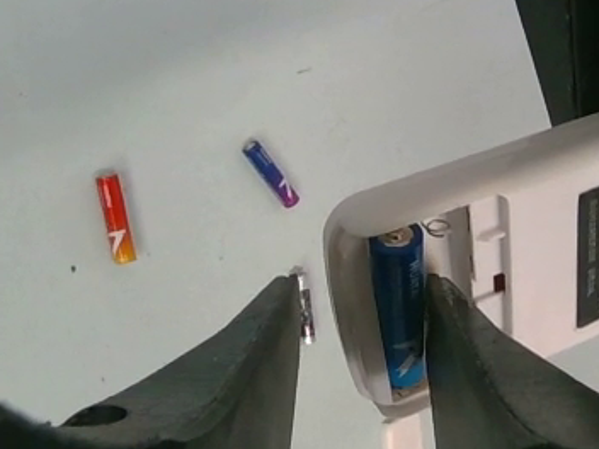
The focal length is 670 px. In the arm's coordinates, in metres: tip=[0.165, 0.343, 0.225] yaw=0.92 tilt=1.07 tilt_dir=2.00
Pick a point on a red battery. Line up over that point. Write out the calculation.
Red battery: at (113, 206)
Going straight down, the gripper lands at: (74, 249)
Error right in the image: about 0.015 m
Error up in the image: about 0.019 m
Image right, in the arm's axes = (cos(yaw), sin(yaw)) = (cos(0.92), sin(0.92)) = (0.606, 0.796)
Image up, in the arm's axes = (-sin(yaw), cos(yaw)) = (-0.796, 0.606)
Move = error right * image right + error up * image up = 0.015 * (0.606, 0.796) + 0.019 * (-0.796, 0.606) = (-0.006, 0.023) m
Goal = tip + move = (0.165, 0.343) + (-0.006, 0.023) = (0.159, 0.366) m
Distance to move = sqrt((-0.006)^2 + 0.023^2) = 0.024 m
Lined up before moving (within 0.02 m)? 0.024 >= 0.02, so no
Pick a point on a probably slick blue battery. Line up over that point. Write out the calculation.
Probably slick blue battery: at (397, 261)
Going straight down, the gripper lands at: (74, 249)
Error right in the image: about -0.012 m, after correcting for the viewing angle (in raw pixels, the point is right of the landing spot)
Error up in the image: about 0.007 m
Image right, in the arm's axes = (cos(yaw), sin(yaw)) = (cos(0.92), sin(0.92)) = (0.606, 0.796)
Image up, in the arm's axes = (-sin(yaw), cos(yaw)) = (-0.796, 0.606)
Move = error right * image right + error up * image up = -0.012 * (0.606, 0.796) + 0.007 * (-0.796, 0.606) = (-0.013, -0.005) m
Goal = tip + move = (0.165, 0.343) + (-0.013, -0.005) = (0.152, 0.338) m
Distance to move = sqrt((-0.013)^2 + (-0.005)^2) = 0.014 m
Lined up before moving (within 0.02 m)? 0.014 < 0.02, so yes
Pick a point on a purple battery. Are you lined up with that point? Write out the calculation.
Purple battery: at (257, 155)
Going straight down, the gripper lands at: (74, 249)
Error right in the image: about 0.095 m
Error up in the image: about 0.047 m
Image right, in the arm's axes = (cos(yaw), sin(yaw)) = (cos(0.92), sin(0.92)) = (0.606, 0.796)
Image up, in the arm's axes = (-sin(yaw), cos(yaw)) = (-0.796, 0.606)
Move = error right * image right + error up * image up = 0.095 * (0.606, 0.796) + 0.047 * (-0.796, 0.606) = (0.020, 0.104) m
Goal = tip + move = (0.165, 0.343) + (0.020, 0.104) = (0.185, 0.447) m
Distance to move = sqrt(0.020^2 + 0.104^2) = 0.106 m
Lined up (within 0.02 m)? 0.106 >= 0.02, so no
